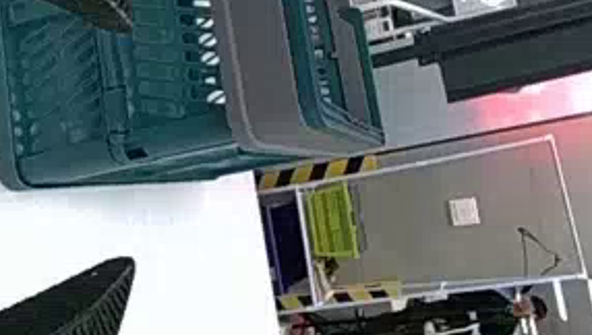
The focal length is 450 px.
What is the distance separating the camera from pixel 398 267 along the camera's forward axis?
2.21 meters

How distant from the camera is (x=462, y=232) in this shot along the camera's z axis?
211.6cm

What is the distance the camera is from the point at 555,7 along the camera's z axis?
132.5 centimetres

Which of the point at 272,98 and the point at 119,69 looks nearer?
the point at 272,98

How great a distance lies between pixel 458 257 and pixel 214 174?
6.006ft

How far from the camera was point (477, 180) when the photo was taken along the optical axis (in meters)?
2.10

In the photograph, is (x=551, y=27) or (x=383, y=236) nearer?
(x=551, y=27)

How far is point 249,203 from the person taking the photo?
0.74 metres

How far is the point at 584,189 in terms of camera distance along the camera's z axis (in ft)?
6.42

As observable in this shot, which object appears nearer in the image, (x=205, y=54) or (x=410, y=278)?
(x=205, y=54)

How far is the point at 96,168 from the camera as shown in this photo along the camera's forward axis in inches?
12.37

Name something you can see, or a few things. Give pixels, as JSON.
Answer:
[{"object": "basket", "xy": [116, 168]}]

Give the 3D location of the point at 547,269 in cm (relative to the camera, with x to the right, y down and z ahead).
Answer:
(110.7, 45.0, 195.1)

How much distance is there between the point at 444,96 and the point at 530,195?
0.61 m

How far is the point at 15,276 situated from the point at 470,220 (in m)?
2.06

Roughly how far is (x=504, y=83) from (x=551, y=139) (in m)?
0.54

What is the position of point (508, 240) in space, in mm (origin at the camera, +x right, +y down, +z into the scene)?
(978, 338, 2049)

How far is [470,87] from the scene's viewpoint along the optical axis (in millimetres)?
1518
